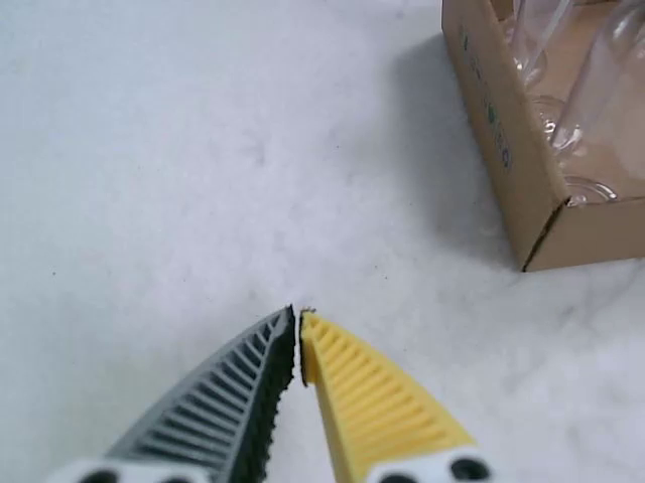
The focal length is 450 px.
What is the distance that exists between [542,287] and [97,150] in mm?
254

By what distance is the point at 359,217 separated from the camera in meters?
0.220

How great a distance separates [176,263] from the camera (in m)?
0.227

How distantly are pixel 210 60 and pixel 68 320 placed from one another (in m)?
0.182

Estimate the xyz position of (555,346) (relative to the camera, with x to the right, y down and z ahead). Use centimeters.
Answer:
(8.8, 3.9, 17.4)

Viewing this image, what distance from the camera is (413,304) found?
19.3cm

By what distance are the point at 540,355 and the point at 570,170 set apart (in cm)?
8.5

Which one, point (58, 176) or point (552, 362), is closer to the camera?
point (552, 362)

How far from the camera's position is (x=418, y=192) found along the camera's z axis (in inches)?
8.69

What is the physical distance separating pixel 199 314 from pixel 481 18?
185 mm

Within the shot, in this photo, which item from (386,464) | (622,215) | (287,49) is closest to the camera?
(386,464)

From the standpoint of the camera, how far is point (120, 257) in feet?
0.769

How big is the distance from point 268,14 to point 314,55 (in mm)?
58

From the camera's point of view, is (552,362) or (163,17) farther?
(163,17)

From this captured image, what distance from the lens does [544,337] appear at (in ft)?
0.576

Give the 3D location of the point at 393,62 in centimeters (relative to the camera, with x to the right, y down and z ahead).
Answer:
(4.1, -10.6, 26.8)

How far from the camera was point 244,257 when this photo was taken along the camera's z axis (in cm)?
22.1

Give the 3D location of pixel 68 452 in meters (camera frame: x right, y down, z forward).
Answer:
(-0.107, 0.087, 0.190)

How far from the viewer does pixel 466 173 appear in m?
0.222

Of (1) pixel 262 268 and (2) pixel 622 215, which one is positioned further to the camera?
(1) pixel 262 268

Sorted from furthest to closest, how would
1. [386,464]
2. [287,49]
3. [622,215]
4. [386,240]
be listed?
[287,49] > [386,240] > [622,215] > [386,464]

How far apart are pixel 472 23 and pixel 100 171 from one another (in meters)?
0.217

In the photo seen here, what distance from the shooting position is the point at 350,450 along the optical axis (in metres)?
0.088
